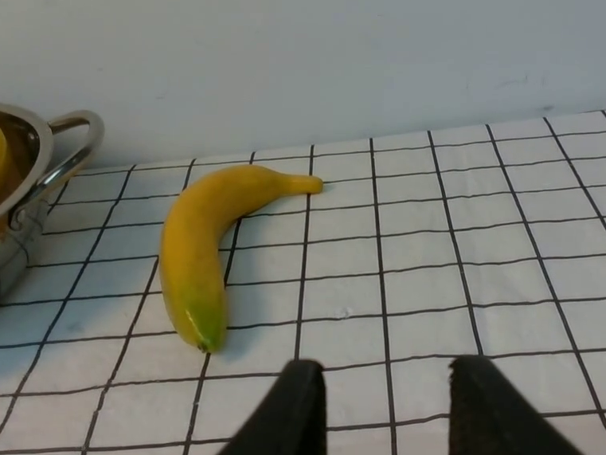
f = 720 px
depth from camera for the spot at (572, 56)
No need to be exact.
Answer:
Roughly 0.54 meters from the viewpoint.
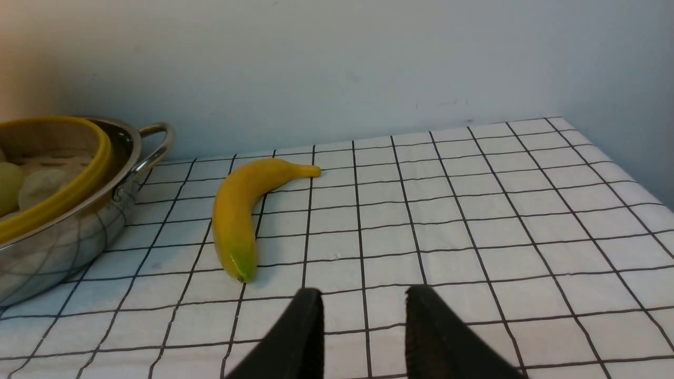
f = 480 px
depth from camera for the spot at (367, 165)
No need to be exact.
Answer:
Roughly 0.53 meters from the viewpoint.
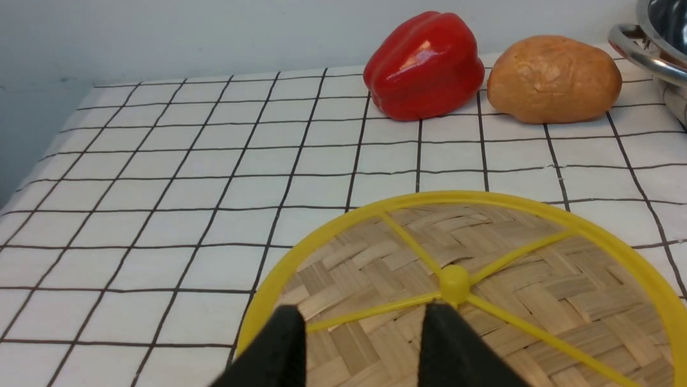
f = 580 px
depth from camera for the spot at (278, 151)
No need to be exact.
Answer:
Roughly 0.46 meters from the viewpoint.
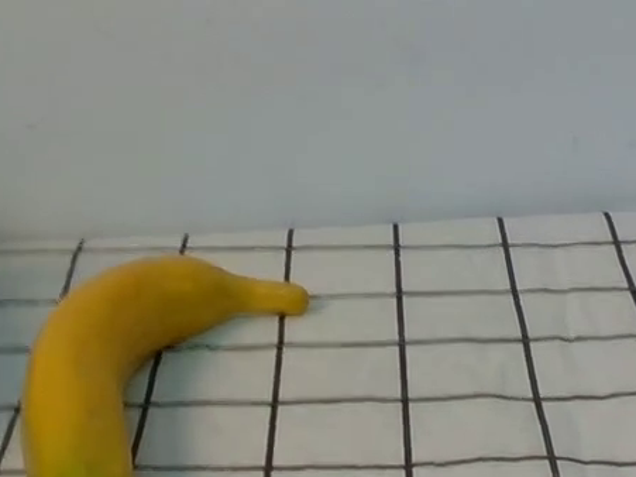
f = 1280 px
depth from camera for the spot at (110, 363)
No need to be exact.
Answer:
Roughly 0.45 meters from the viewpoint.
